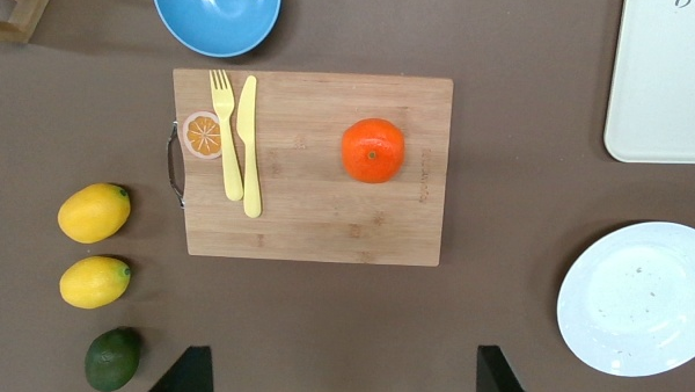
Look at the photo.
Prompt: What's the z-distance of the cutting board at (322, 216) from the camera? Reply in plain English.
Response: 0.567 m.

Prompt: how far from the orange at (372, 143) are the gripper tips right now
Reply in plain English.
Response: 0.337 m away.

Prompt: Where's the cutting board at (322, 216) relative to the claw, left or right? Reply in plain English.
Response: I'd say left.

